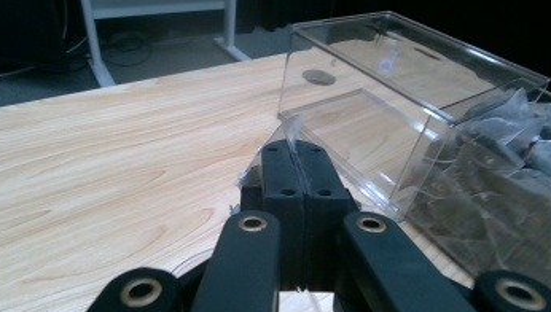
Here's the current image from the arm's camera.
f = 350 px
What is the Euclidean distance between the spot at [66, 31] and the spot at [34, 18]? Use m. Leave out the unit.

0.265

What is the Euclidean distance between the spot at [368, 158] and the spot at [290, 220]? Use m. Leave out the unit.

0.248

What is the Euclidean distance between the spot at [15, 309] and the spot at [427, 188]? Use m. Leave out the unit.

0.306

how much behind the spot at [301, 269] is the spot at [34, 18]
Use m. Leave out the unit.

1.141

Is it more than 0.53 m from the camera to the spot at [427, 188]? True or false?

false

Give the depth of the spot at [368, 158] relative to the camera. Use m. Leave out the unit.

0.316

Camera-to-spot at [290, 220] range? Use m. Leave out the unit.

0.081

